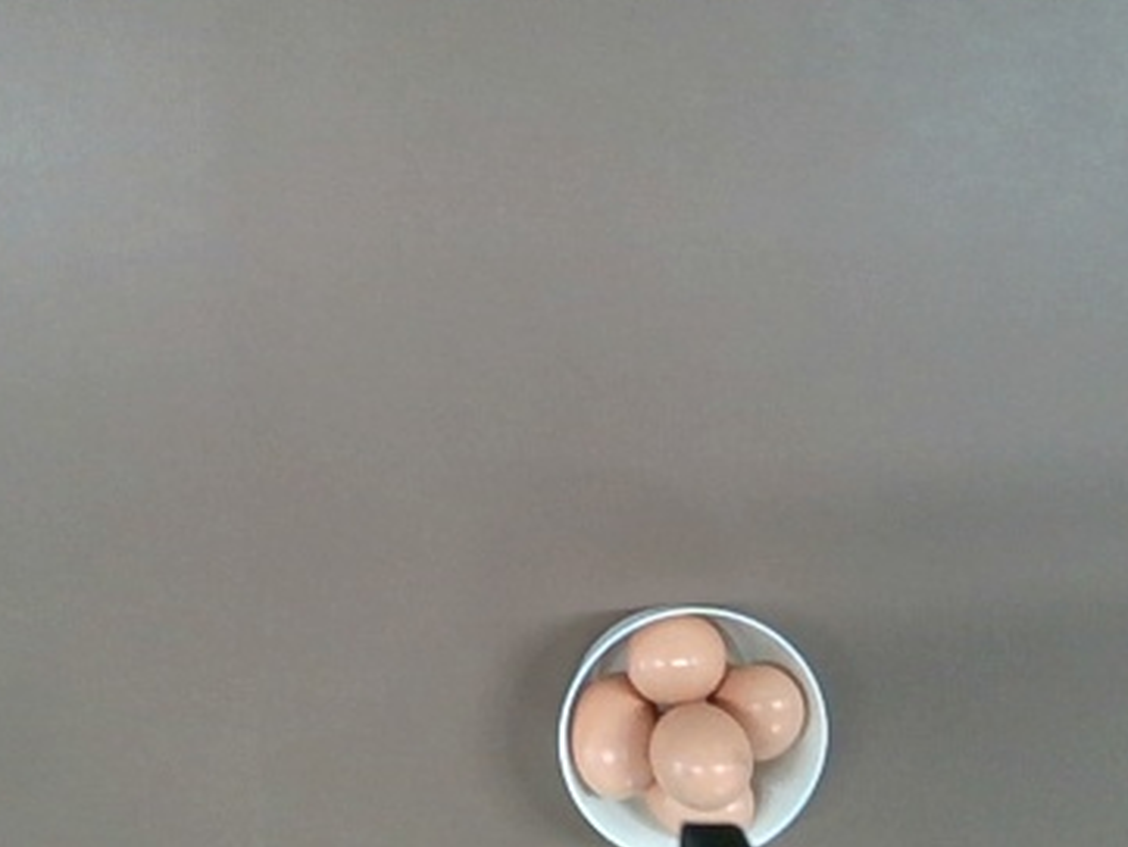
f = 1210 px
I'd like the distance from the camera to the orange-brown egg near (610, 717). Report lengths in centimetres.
52.8 centimetres
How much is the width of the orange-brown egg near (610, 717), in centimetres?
3.4 centimetres
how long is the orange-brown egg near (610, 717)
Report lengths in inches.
2.0 inches
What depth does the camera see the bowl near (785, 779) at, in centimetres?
53.8 centimetres
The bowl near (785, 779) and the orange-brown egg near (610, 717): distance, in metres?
0.086 metres
